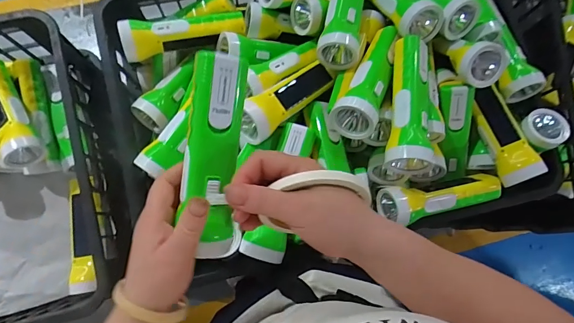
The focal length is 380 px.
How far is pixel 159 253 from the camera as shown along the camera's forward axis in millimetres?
293

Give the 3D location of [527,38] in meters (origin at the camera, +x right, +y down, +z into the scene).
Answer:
(0.409, -0.209, 0.639)

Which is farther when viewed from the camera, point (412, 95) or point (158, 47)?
point (158, 47)

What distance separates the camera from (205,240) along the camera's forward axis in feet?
1.061

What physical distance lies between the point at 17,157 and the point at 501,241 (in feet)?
5.599

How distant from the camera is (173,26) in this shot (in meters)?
0.513

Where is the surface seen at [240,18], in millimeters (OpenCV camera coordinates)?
(-68, -208, 544)

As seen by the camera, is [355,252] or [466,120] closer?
[355,252]

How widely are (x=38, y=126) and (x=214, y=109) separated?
41.4 centimetres

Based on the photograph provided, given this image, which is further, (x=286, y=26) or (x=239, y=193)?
(x=286, y=26)

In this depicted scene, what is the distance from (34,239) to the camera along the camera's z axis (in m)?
0.595

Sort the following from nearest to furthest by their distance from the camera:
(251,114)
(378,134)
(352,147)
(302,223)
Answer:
1. (302,223)
2. (251,114)
3. (378,134)
4. (352,147)

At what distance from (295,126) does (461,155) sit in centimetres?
25.4

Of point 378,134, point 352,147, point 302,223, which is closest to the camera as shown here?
point 302,223

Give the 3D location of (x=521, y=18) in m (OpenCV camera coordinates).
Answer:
(0.406, -0.248, 0.652)

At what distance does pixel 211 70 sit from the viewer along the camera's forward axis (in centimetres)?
29.8

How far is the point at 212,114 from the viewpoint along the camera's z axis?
11.96 inches

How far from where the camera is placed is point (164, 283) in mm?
298

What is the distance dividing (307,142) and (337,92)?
0.078m

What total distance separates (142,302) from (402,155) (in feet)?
0.980

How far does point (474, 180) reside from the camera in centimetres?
53.9

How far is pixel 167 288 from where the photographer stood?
303mm

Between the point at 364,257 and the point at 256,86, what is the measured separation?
265mm
